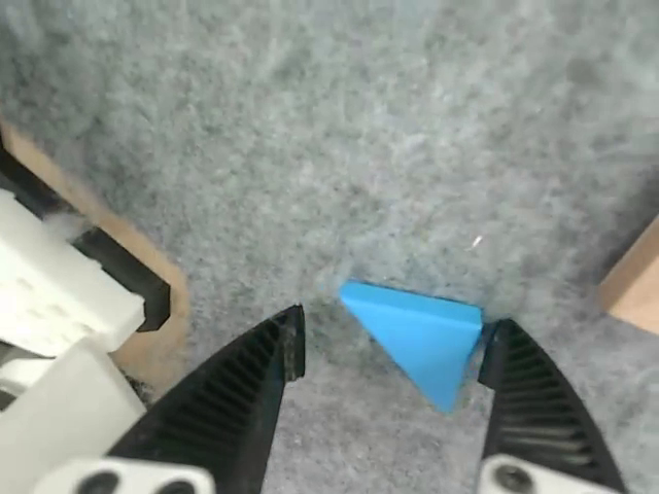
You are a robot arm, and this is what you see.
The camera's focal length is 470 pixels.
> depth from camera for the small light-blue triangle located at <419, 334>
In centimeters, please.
About 11 cm from the camera.
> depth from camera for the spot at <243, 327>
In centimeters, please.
About 13 cm from the camera.
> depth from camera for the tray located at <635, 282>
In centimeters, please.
About 9 cm from the camera.
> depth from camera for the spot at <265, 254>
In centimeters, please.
About 12 cm from the camera.
